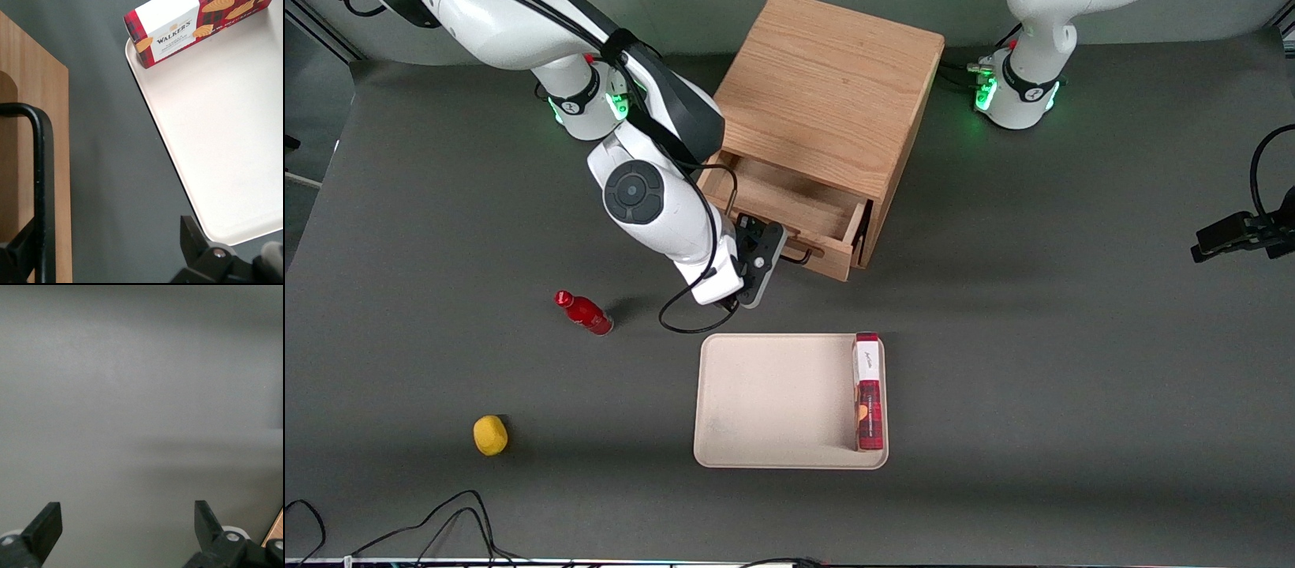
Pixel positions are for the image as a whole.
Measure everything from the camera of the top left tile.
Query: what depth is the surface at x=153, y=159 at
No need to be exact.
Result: Approx. 39 centimeters
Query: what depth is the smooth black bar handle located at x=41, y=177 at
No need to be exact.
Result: Approx. 12 centimeters
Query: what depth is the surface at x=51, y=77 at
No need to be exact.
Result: Approx. 24 centimeters
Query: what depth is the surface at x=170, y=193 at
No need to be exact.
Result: Approx. 39 centimeters
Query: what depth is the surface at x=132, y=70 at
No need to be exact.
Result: Approx. 39 centimeters
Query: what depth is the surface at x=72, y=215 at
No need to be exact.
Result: Approx. 41 centimeters
